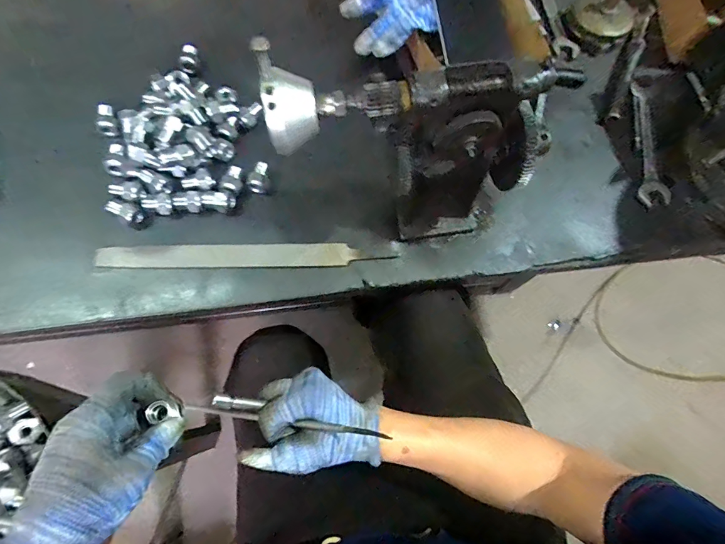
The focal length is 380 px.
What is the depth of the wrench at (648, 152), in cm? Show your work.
Edge pixels: (633, 81), (664, 205)
True size across the line of sight ≈ 14.6 cm
Size in pixels = sqrt((664 - 633)^2 + (205 - 81)^2) = 128 px
Depth = focal length * true size / size in pixels = 380 * 14.6 / 128 = 43.3 cm
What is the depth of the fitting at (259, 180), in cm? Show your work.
Edge pixels: (259, 161), (259, 194)
True size across the line of sight ≈ 3.5 cm
Size in pixels = 194 - 161 = 33 px
Depth = focal length * true size / size in pixels = 380 * 3.5 / 33 = 40.3 cm
